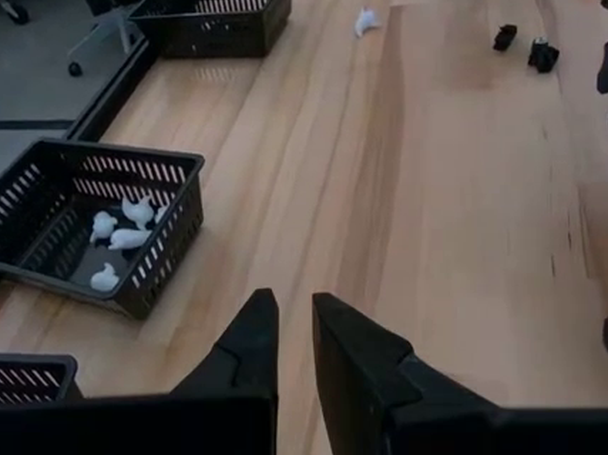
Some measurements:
Taking depth into account, the spot at pixel column 479, row 323 and the spot at pixel column 117, row 293 are 8 inches apart.
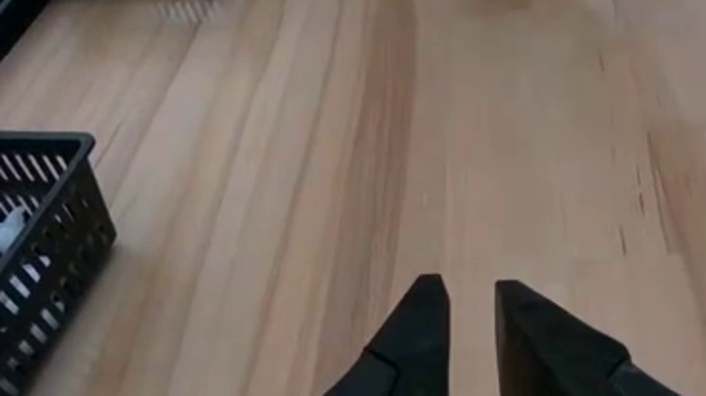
Taking depth into account, the spot at pixel column 699, row 261 and the spot at pixel column 497, row 54 are 6 inches apart.
